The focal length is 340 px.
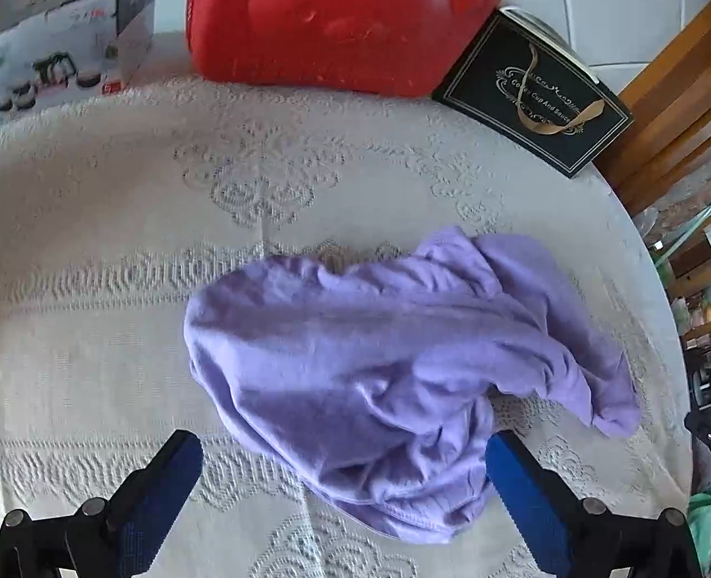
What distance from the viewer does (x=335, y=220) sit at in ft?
0.827

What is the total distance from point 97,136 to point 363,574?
396 millimetres

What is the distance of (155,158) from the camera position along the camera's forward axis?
0.748 feet

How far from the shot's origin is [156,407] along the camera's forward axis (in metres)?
0.156

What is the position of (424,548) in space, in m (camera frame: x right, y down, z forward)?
(0.047, 0.159, 0.165)

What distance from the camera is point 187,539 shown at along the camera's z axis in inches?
5.11

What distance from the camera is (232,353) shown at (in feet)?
0.550

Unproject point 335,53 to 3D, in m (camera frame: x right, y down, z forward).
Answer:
(-0.015, -0.241, 0.288)

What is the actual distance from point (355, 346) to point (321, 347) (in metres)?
0.018

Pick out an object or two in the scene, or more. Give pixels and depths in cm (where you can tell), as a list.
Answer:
- tea-set box [60,41]
- white lace tablecloth [89,290]
- crumpled lilac garment [392,367]: 18.3 cm

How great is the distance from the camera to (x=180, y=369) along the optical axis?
17.0cm

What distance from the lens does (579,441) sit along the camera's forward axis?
238 mm

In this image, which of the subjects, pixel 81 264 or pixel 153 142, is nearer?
pixel 81 264

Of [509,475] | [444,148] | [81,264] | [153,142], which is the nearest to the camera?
[509,475]

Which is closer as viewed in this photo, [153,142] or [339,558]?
[339,558]

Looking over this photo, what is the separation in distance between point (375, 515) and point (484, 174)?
35.3 cm

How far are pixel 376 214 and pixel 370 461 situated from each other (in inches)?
7.21

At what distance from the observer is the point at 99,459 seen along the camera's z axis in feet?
0.427
